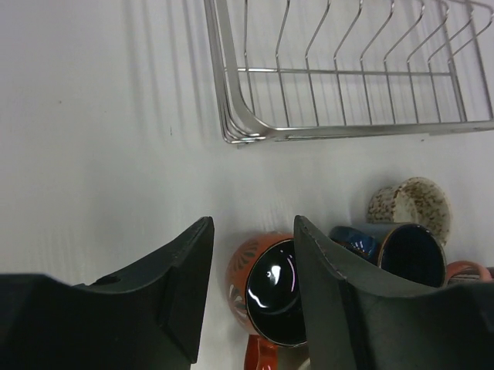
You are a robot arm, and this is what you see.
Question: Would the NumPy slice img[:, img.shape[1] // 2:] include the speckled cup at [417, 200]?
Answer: yes

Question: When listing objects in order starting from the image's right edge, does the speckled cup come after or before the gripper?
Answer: before

